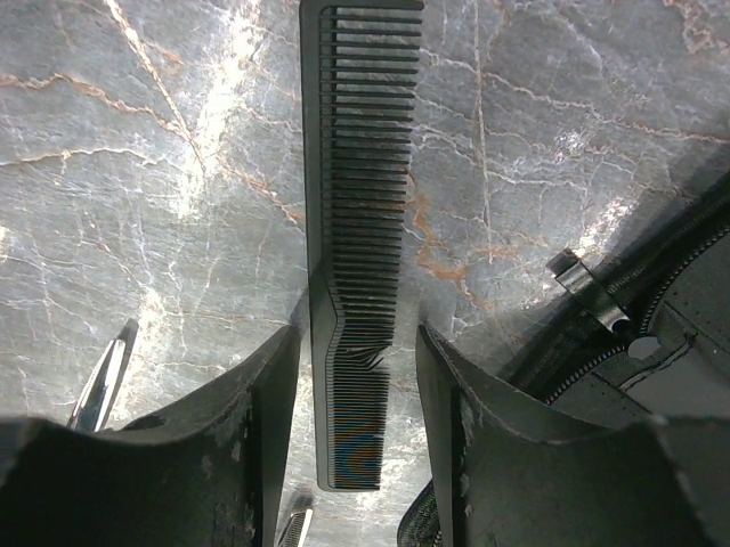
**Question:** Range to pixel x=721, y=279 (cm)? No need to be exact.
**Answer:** 13

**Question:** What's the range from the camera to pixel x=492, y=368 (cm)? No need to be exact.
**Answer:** 16

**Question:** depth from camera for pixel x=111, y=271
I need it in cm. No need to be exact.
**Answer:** 14

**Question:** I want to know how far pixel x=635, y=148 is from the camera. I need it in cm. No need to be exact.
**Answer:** 12

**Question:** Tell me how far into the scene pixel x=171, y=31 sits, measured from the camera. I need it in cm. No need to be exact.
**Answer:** 11

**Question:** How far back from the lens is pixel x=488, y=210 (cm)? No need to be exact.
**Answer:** 13

